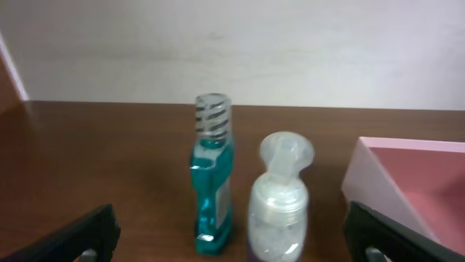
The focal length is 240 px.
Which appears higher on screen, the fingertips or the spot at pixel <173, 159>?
the spot at pixel <173, 159>
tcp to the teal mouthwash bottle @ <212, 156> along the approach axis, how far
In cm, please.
10.0
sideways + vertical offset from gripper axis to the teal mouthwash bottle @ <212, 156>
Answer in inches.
0.7 to the left, 1.4 down
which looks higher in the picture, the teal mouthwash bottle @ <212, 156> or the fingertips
the teal mouthwash bottle @ <212, 156>
